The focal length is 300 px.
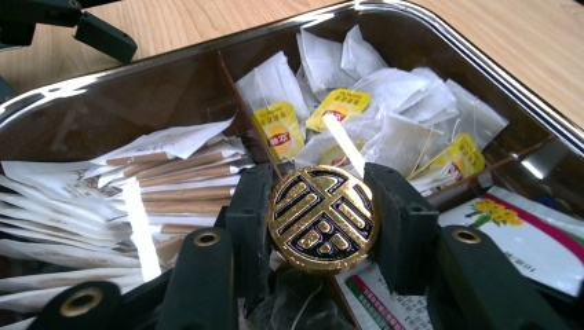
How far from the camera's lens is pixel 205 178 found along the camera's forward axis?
14.1 centimetres

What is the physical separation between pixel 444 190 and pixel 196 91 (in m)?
0.14

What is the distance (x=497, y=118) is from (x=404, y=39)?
75 millimetres

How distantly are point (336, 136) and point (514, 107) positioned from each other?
0.307 ft

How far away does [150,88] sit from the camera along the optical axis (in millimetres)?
165

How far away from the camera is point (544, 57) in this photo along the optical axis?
0.841 ft

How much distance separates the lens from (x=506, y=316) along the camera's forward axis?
0.150ft

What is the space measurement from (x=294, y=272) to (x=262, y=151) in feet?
0.21

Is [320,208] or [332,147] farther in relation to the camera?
[332,147]

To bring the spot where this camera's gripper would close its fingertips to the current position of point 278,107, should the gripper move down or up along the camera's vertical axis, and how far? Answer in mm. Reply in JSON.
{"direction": "up", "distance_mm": 38}

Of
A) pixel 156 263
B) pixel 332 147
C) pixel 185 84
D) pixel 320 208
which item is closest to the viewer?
pixel 320 208

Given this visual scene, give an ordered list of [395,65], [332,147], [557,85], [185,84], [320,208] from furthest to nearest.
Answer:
1. [557,85]
2. [395,65]
3. [185,84]
4. [332,147]
5. [320,208]

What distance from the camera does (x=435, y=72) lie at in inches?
7.11

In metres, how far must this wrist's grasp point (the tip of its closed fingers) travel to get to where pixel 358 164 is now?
0.04

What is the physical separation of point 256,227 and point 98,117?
0.14 m

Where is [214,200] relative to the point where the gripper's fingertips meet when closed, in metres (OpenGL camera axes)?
(-0.043, -0.009, -0.019)

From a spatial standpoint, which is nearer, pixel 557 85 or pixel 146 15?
pixel 557 85

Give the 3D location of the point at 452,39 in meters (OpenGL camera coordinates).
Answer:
(0.091, 0.071, -0.169)

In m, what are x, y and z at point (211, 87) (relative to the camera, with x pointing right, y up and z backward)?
(-0.048, 0.047, -0.181)

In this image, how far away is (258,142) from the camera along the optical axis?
0.15 metres

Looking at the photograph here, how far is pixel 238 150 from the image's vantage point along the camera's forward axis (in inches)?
6.16

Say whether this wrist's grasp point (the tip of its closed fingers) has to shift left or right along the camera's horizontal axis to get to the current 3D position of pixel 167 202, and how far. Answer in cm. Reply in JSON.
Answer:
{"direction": "left", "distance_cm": 6.3}

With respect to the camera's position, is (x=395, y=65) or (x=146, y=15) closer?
(x=395, y=65)

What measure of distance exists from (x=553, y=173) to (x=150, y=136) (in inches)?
8.27

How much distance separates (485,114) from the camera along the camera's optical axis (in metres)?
0.16

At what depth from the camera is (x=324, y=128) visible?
0.528 ft

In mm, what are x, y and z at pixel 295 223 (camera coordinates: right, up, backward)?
(1, -16, -81)
